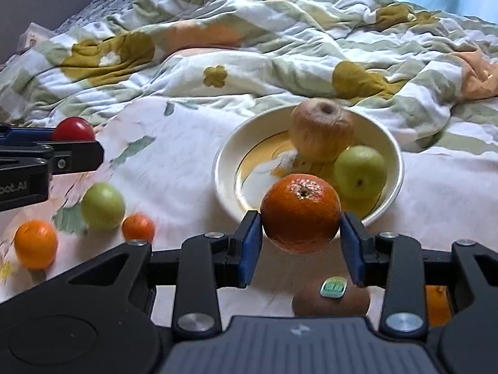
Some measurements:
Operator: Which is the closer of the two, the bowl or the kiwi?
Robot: The kiwi.
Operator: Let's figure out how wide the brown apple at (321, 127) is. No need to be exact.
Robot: 67 mm.
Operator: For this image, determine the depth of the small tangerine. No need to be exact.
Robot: 312 mm.
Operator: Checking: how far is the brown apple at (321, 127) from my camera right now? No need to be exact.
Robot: 353 mm.
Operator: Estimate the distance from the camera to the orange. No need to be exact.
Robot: 281 mm.
